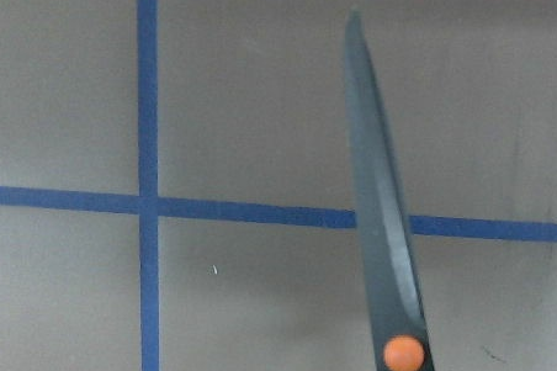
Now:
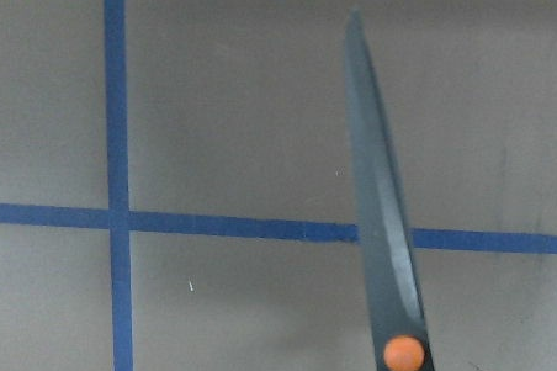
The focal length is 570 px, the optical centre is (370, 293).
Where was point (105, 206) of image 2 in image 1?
[135, 192]
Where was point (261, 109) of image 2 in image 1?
[284, 101]
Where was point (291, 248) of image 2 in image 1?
[311, 234]
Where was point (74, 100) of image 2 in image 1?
[108, 91]
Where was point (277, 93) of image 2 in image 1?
[300, 85]
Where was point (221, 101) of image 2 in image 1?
[246, 93]
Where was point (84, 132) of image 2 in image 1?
[116, 122]
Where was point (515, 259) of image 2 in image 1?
[526, 247]
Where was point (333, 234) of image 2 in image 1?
[351, 221]
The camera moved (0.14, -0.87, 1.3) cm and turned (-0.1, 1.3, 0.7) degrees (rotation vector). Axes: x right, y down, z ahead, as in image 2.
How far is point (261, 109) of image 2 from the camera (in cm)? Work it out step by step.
Same point in image 1: (284, 101)
Lens distortion: small
Corrected for the turn = (284, 101) rotated by (0.1, -1.3, -0.7) degrees = (268, 100)
Parallax in y = 100 - 109 = -9 px, too small to triangulate
Estimated depth ~ 28.9 cm
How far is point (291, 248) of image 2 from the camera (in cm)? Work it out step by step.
Same point in image 1: (311, 234)
Lens distortion: small
Corrected for the turn = (311, 234) rotated by (0.1, -1.3, -0.7) degrees = (297, 234)
Parallax in y = 234 - 248 = -14 px
Pixels from centre = 234 - 293 = -59 px
Depth = (focal length * move down - pixels from centre * move ahead) / parallax = (570 * (-0.87) - (-59) * 1.3) / (-14) = (-495.9 - (-76.7)) / (-14) = -419.2 / (-14) = 29.9 cm
